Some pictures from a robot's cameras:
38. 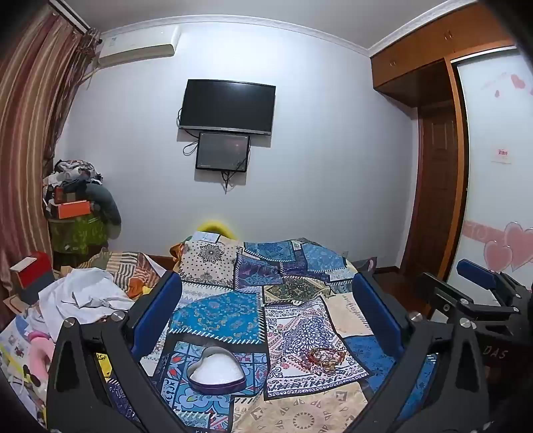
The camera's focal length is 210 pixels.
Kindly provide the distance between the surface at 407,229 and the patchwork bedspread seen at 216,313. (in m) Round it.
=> 2.3
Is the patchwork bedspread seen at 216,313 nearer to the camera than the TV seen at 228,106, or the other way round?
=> patchwork bedspread
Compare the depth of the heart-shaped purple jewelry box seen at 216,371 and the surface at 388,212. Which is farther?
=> surface at 388,212
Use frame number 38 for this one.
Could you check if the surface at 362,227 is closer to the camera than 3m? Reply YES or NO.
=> YES
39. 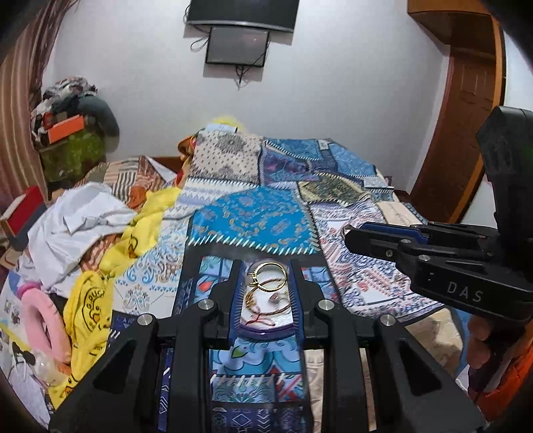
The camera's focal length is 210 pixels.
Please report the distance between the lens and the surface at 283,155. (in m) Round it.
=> 0.7
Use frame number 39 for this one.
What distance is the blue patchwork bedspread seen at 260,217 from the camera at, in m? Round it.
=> 0.4
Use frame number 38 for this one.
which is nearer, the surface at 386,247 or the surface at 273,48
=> surface at 273,48
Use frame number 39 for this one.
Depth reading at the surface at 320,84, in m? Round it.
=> 1.3
